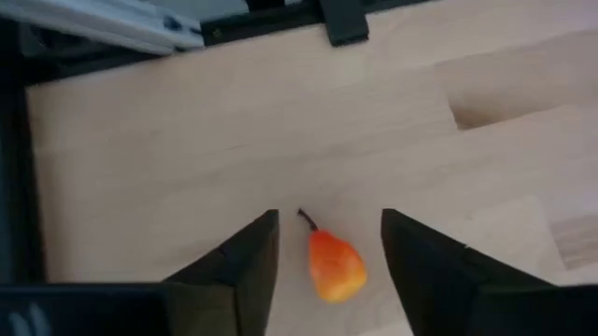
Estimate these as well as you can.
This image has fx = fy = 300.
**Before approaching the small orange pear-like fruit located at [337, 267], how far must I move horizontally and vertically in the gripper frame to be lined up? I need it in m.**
0.008 meters right, 0.041 meters down

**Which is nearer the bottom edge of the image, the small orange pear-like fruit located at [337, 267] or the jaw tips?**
the small orange pear-like fruit located at [337, 267]

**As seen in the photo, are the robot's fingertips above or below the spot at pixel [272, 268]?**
above

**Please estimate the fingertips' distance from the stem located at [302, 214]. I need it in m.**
0.067 meters

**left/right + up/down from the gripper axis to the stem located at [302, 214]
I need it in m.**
0.009 meters left, 0.030 meters down

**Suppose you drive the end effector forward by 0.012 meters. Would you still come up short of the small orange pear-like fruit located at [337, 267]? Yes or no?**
yes

